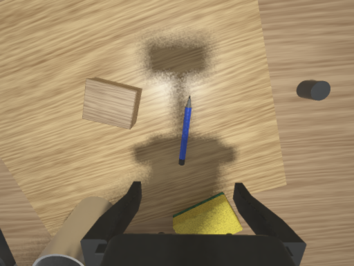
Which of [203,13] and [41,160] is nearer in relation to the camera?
[203,13]

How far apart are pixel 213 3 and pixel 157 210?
0.329 m

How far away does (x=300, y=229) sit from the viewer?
0.350m

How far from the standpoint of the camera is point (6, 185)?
31.8cm

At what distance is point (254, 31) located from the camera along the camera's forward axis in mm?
252

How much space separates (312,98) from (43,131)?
0.390 m

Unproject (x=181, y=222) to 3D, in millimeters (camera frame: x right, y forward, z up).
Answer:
(7, 310, -148)

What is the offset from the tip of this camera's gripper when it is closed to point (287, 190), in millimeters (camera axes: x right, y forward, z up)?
(182, 163, -49)

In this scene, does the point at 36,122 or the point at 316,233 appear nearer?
the point at 36,122

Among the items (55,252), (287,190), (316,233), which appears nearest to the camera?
(55,252)

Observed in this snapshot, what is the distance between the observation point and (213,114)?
0.285 metres

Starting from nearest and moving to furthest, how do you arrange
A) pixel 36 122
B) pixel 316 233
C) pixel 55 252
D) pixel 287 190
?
pixel 55 252 < pixel 36 122 < pixel 287 190 < pixel 316 233

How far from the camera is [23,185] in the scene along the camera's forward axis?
31.8cm

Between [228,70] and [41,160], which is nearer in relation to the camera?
[228,70]

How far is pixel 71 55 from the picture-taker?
259mm

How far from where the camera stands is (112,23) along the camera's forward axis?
0.248 metres

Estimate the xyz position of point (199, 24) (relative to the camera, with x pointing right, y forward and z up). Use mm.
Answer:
(31, 249, 143)

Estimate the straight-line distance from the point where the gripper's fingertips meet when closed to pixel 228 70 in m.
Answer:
0.184

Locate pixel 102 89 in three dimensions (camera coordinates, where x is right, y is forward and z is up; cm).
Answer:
(-9.2, 23.2, 5.3)

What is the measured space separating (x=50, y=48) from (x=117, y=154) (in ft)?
0.571

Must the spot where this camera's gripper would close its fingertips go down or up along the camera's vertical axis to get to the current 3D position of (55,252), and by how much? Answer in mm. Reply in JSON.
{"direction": "down", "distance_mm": 92}

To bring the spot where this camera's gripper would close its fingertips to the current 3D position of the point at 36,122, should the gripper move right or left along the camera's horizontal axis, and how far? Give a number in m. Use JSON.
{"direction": "left", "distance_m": 0.222}

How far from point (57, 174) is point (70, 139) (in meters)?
0.069

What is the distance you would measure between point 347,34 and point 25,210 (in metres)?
0.574

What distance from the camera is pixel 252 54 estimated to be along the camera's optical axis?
260 millimetres

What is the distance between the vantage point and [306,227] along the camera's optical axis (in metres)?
0.349

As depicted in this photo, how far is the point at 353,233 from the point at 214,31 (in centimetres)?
44.1
